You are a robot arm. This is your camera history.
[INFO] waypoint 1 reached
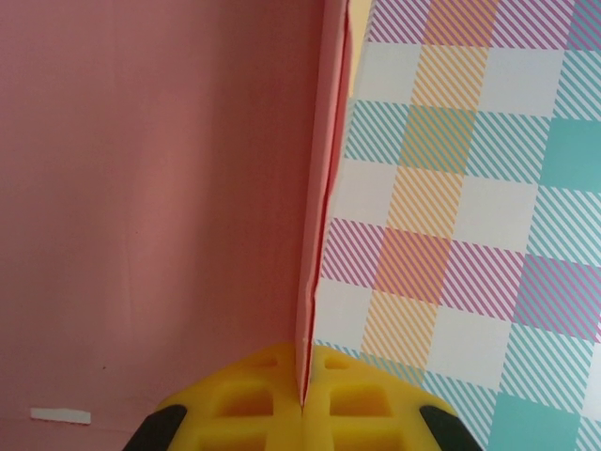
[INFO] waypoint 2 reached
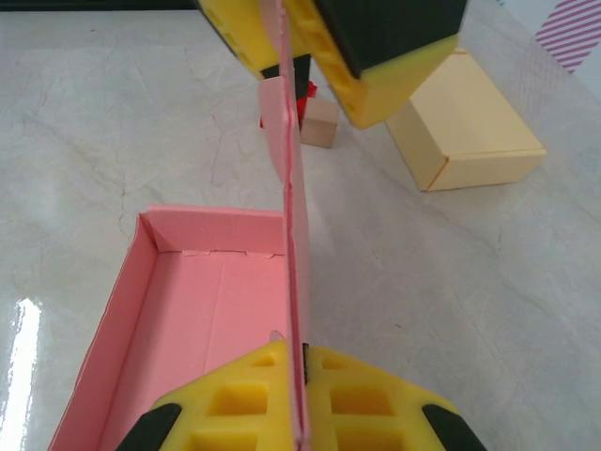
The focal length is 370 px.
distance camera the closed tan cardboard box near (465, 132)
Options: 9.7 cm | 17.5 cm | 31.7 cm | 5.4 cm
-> 31.7 cm
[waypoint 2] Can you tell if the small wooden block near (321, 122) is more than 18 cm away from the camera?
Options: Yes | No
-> Yes
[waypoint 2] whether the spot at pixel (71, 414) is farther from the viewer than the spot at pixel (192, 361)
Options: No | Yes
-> No
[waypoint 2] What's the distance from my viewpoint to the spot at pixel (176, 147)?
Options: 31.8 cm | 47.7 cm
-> 31.8 cm
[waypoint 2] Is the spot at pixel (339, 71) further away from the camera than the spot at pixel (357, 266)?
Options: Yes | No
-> No
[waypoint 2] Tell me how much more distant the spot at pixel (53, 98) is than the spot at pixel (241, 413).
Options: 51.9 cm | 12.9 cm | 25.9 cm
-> 25.9 cm
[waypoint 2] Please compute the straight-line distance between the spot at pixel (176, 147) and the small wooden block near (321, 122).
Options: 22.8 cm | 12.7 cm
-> 12.7 cm
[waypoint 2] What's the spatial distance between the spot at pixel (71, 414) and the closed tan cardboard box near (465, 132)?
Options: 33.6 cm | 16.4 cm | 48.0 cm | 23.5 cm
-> 33.6 cm
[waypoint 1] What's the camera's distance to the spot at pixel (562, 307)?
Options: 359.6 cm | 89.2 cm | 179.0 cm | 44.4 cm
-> 44.4 cm
